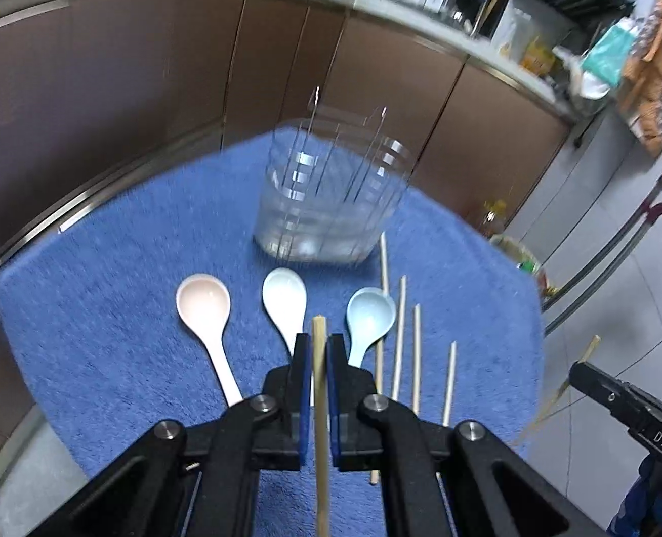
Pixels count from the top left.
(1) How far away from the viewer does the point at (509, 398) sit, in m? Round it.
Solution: 0.31
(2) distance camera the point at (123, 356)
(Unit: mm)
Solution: 218
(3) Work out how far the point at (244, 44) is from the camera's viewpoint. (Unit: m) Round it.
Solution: 0.53
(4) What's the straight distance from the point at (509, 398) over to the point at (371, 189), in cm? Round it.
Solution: 30
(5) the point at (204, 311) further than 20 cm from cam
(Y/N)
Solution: Y
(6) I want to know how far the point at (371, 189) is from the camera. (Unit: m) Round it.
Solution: 0.29
